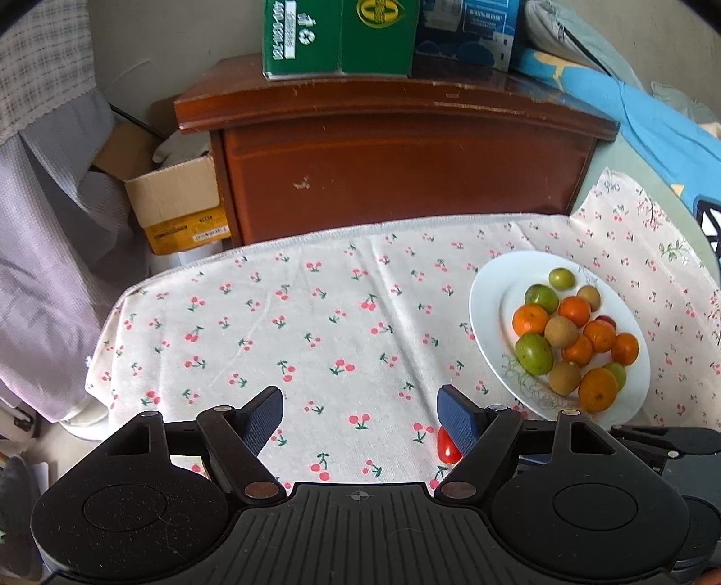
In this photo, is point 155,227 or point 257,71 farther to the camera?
point 155,227

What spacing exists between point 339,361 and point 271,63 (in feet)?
0.766

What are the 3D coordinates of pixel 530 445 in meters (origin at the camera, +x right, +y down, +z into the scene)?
(0.047, 0.037, 0.079)

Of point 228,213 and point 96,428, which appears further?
point 96,428

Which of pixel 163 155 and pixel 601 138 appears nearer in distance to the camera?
pixel 601 138

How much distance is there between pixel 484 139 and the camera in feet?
0.958

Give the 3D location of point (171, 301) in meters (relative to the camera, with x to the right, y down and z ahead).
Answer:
(-0.179, -0.009, 0.280)

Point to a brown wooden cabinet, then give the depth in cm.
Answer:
[405, 149], 28.3 cm

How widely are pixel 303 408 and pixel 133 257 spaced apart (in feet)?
1.228

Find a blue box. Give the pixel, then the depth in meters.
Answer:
(464,32), 0.362 meters

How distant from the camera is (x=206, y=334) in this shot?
0.261 m

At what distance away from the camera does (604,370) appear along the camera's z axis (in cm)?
20.7

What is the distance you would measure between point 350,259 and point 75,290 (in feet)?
1.133

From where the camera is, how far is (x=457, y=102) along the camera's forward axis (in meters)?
0.241

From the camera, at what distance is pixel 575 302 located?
0.267m

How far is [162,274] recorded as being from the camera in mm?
293

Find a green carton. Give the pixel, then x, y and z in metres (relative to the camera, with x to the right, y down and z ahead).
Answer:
(338, 35), at (-0.016, -0.199, 0.182)

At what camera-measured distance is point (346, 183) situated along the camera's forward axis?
0.975 ft

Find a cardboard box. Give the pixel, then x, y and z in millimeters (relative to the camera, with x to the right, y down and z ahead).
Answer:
(180, 207), at (-235, -134, 376)

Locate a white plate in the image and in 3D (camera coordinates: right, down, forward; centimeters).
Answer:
(487, 324), at (10.5, 1.2, 26.7)

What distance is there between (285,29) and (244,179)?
0.133m

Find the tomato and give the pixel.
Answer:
[447, 446]

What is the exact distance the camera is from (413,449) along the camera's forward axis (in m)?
0.210
